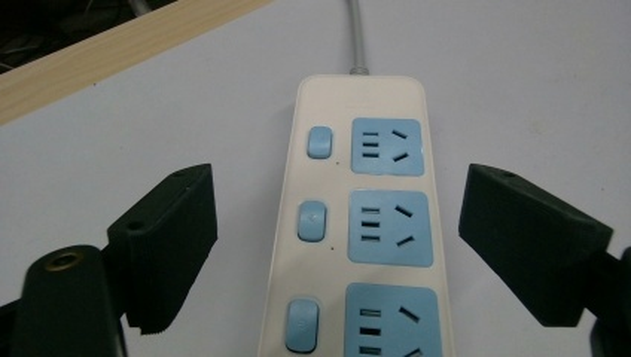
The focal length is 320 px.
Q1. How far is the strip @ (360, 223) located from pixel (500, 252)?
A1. Roughly 6.1 cm.

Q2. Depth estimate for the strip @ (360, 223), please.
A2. About 13.9 cm.

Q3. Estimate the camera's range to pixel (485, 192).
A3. Roughly 9.0 cm.

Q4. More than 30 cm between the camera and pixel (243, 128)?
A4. No.

